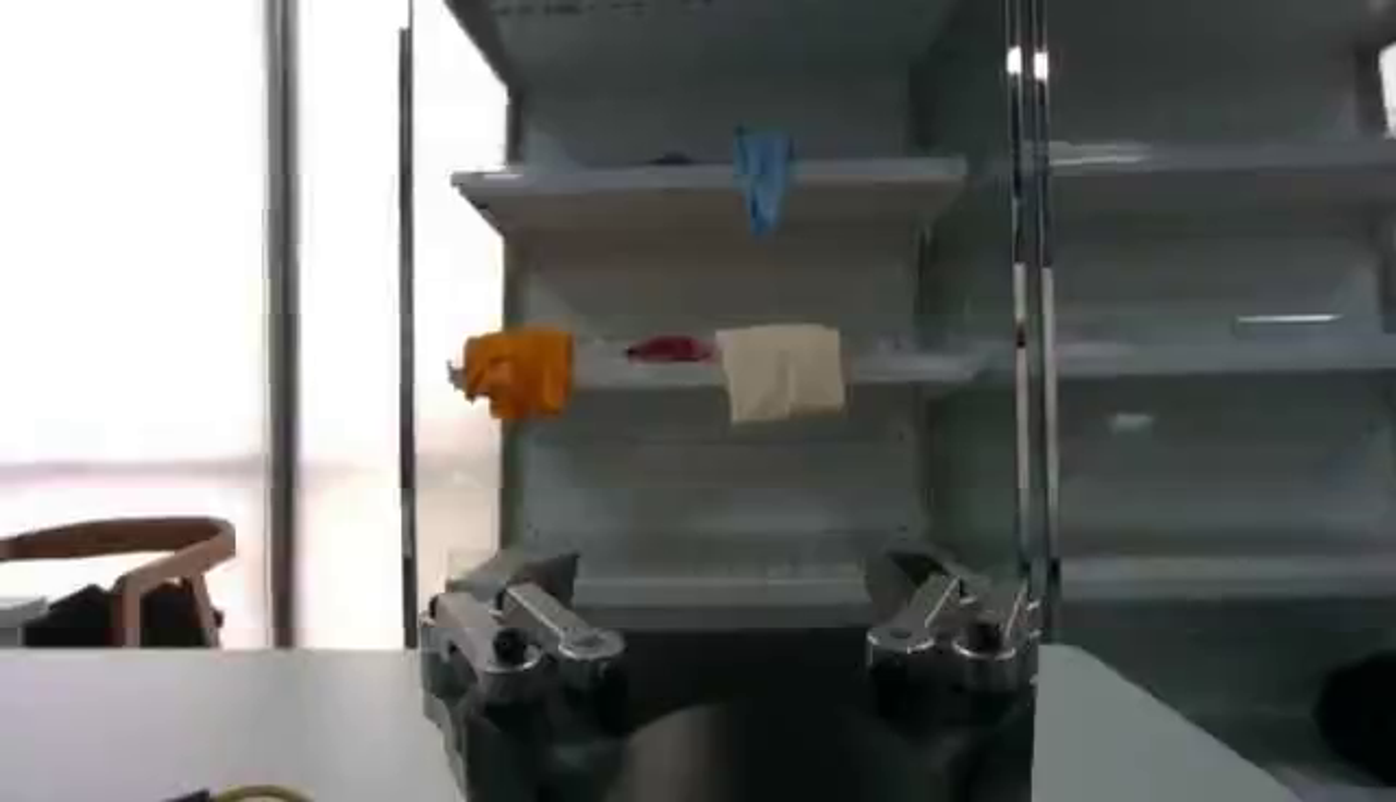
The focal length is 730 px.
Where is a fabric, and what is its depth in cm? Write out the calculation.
Pixel: (764, 158)
Endpoints: (756, 234), (765, 134)
Span in pixels = √((765 − 756)² + (234 − 134)²) = 100 px
Real span ≈ 17.5 cm
Depth = focal length × real span / span in pixels = 730 × 17.5 / 100 = 127.8 cm
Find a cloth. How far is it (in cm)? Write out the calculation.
Pixel: (781, 360)
Endpoints: (724, 378), (841, 364)
Span in pixels = √((841 − 724)² + (378 − 364)²) = 118 px
Real span ≈ 19.2 cm
Depth = focal length × real span / span in pixels = 730 × 19.2 / 118 = 118.8 cm
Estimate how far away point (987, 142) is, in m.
1.152
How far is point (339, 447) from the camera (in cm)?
186.1
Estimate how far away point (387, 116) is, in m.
1.859
